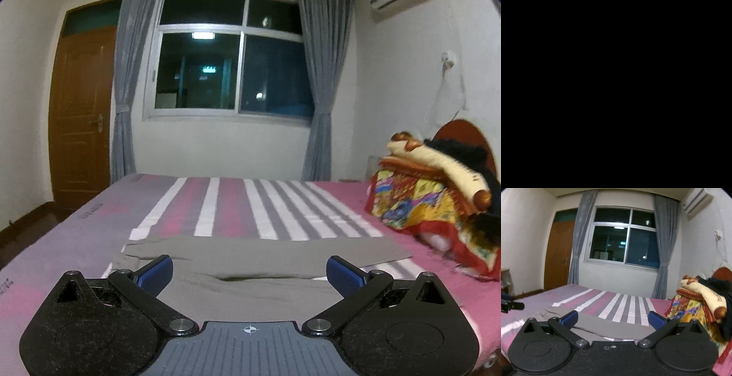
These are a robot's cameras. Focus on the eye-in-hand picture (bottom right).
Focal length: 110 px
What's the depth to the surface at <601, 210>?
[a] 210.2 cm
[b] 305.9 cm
a
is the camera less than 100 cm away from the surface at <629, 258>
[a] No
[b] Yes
a
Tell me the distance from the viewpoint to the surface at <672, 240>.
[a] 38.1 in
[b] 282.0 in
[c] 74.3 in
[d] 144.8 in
c
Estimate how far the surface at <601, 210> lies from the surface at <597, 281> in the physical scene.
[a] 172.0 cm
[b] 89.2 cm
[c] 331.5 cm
a
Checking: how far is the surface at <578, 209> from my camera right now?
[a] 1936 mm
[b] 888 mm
a
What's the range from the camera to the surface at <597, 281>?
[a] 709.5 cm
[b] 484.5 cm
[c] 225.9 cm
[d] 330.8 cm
c
